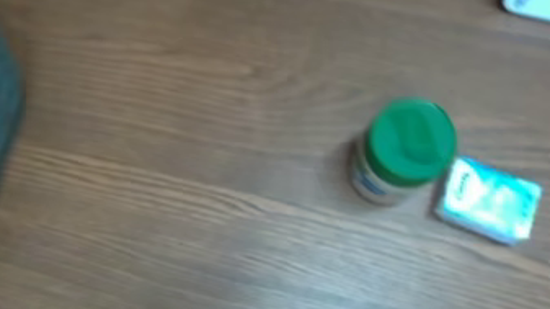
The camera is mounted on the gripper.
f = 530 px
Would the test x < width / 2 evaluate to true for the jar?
no
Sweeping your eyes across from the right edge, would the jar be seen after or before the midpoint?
before
